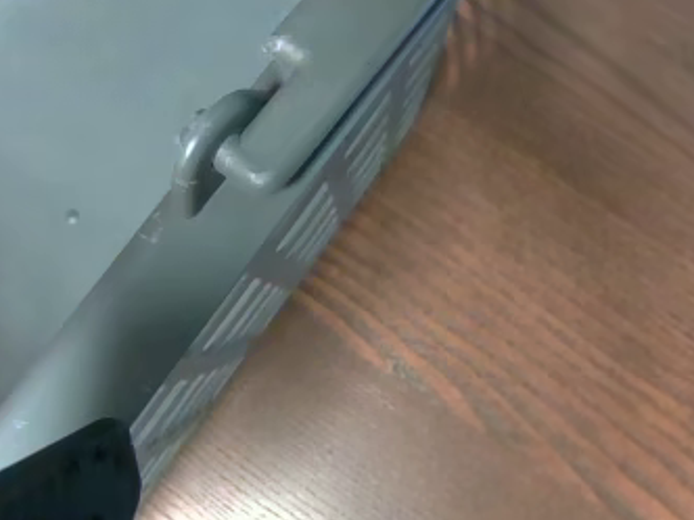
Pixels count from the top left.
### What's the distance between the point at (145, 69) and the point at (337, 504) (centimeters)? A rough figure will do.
26

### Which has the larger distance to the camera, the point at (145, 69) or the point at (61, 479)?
point at (145, 69)

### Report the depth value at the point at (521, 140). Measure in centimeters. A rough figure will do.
38

